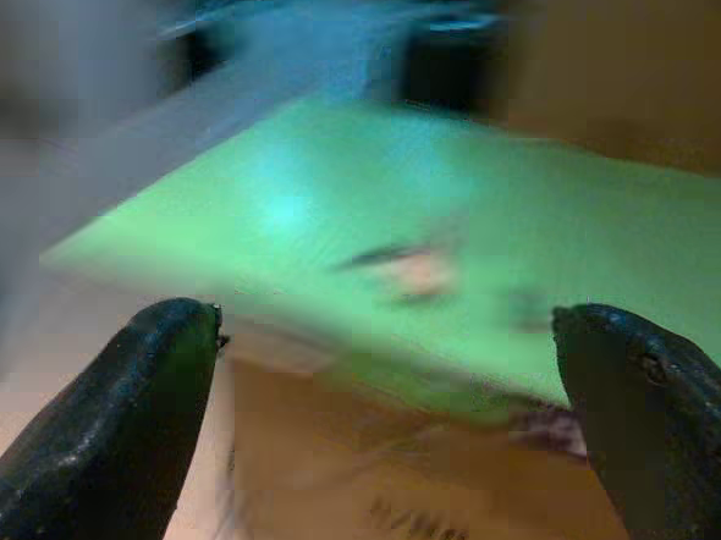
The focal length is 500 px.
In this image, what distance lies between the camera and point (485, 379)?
280 millimetres

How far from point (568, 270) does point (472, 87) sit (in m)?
0.54

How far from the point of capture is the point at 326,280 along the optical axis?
12.29 inches

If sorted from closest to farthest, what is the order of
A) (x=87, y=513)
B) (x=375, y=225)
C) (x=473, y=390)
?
(x=87, y=513) < (x=473, y=390) < (x=375, y=225)

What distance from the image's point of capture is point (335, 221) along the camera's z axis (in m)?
0.36

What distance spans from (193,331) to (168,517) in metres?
0.03

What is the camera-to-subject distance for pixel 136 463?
65 mm

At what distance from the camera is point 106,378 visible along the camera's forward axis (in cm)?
6.7

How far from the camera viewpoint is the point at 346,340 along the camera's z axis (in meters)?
0.31

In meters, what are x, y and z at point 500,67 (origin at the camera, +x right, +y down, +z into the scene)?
(0.210, -0.303, 0.744)

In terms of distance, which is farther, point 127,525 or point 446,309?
point 446,309

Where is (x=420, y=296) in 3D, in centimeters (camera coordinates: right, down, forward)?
(3.7, 1.6, 30.4)

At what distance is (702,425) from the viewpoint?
6.3 centimetres

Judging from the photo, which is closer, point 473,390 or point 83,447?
point 83,447

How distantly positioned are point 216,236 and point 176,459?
0.934ft

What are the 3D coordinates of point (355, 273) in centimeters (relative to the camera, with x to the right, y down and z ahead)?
(-0.3, 0.2, 31.8)

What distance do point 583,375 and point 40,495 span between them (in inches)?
3.36

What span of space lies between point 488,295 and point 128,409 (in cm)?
26.9

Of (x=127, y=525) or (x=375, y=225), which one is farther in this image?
(x=375, y=225)

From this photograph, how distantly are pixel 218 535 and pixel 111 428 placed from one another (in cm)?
87.2

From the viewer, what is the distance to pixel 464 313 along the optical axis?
296 mm

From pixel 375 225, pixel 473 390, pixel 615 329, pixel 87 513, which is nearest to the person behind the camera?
pixel 87 513

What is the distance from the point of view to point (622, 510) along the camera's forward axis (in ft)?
0.26
